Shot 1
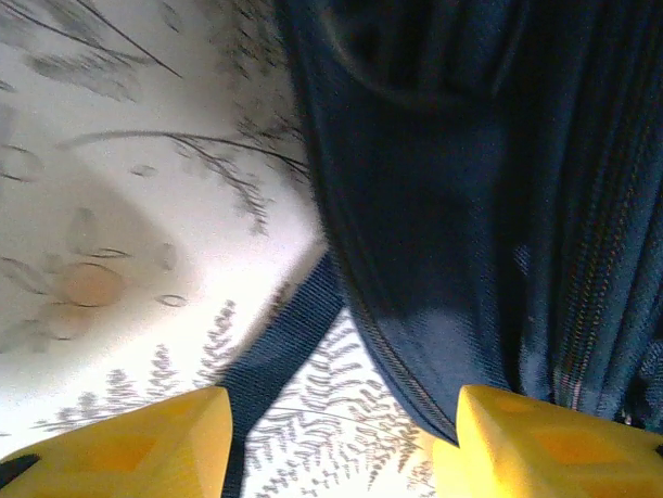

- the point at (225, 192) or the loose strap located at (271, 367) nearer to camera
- The point at (225, 192)
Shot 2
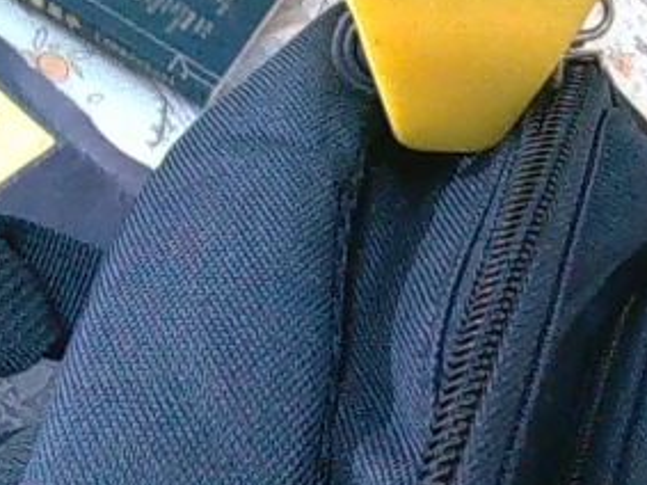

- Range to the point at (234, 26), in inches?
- About 14.3 inches
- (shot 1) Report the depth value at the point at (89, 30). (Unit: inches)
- About 3.3 inches
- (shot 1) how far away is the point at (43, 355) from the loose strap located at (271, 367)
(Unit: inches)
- About 2.5 inches
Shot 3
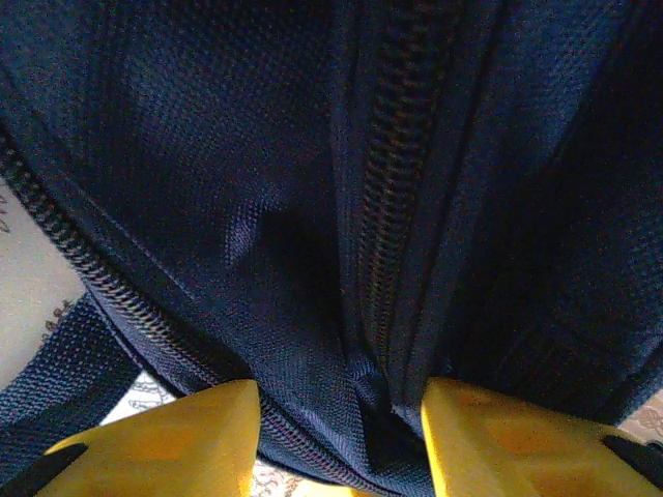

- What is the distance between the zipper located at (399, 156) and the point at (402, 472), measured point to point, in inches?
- About 3.2 inches
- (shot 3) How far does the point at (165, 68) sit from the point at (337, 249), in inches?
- About 1.7 inches
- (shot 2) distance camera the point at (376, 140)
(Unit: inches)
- About 5.3 inches
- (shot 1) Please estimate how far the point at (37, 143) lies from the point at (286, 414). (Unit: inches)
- About 4.3 inches
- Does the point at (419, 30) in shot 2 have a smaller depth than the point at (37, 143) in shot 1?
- Nope
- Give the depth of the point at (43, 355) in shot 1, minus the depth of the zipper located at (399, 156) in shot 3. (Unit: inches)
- 1.4 inches
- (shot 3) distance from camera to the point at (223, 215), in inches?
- About 2.9 inches
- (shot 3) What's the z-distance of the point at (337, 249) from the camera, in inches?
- About 3.2 inches
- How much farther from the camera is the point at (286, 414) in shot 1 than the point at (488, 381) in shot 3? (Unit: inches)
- 2.5 inches
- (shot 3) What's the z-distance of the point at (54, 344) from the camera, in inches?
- About 3.2 inches
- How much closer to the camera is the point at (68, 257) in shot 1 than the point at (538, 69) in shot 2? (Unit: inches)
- 1.0 inches
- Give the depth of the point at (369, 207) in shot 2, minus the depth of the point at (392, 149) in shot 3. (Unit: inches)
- 2.6 inches
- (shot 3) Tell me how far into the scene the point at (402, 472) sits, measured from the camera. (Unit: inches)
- About 3.9 inches
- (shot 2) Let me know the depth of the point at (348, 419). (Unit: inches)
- About 4.1 inches
